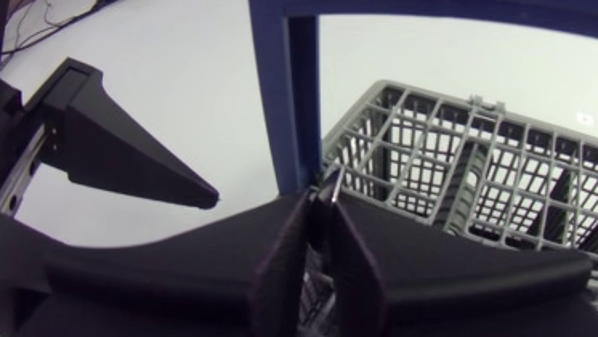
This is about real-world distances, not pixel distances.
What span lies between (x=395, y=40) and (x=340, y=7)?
0.381 m

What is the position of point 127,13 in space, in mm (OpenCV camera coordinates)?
(-341, -285, 607)

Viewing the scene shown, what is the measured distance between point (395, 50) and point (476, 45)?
102mm

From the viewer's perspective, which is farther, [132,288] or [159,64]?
[159,64]

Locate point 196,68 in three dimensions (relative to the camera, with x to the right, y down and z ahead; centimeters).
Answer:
(-13.0, -12.2, 43.2)

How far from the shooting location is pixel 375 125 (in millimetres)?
163

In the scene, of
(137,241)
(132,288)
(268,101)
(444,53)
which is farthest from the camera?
(444,53)

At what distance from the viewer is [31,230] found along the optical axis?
92 millimetres

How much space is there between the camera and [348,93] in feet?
1.173

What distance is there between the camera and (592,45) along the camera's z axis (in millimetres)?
343

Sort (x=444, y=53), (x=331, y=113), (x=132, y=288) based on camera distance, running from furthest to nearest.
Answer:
(x=444, y=53), (x=331, y=113), (x=132, y=288)

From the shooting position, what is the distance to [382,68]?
375mm

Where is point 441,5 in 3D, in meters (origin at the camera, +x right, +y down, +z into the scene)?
(0.024, -0.027, 0.054)

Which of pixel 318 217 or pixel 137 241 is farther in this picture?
pixel 137 241

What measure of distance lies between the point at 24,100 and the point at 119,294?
2.013 ft

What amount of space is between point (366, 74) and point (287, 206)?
0.317 meters

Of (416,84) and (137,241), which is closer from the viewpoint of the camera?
(137,241)

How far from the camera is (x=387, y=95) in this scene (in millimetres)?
166

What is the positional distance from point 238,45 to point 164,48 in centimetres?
11.9

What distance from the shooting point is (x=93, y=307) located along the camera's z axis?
4.5cm

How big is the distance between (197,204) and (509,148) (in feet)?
0.448

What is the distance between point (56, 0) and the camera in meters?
0.830

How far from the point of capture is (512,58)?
13.92 inches
